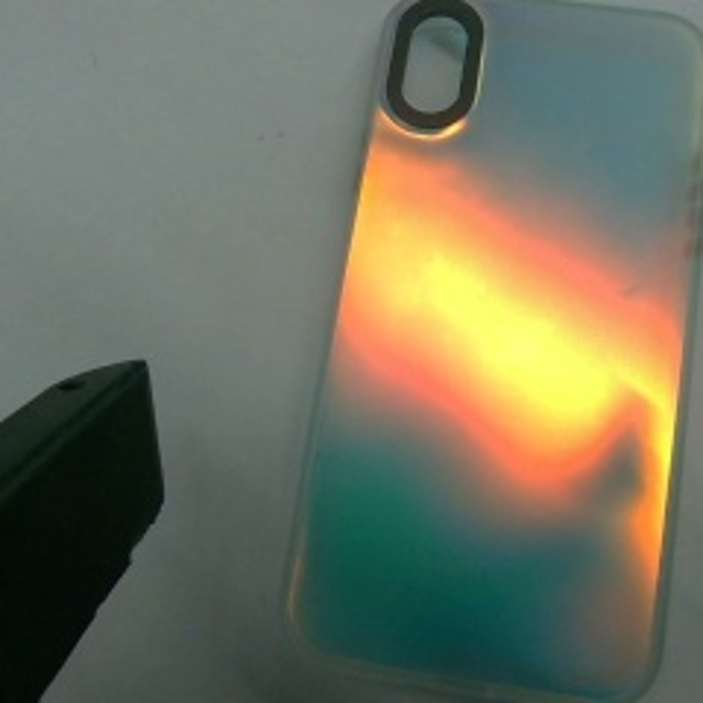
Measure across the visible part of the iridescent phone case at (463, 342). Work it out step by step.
Real size: about 7.5 cm
Endpoints: (336, 328), (685, 367)
Size in the image = sqrt((685 - 336)^2 + (367 - 328)^2) = 351 px
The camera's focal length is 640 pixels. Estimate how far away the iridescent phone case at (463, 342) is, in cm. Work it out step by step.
Depth = focal length * real size / size in the image = 640 * 7.5 / 351 = 13.7 cm
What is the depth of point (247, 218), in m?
0.143
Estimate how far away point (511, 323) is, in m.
0.137
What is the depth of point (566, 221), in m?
0.141
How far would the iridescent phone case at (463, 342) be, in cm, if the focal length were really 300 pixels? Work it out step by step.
Depth = focal length * real size / size in the image = 300 * 7.5 / 351 = 6.4 cm
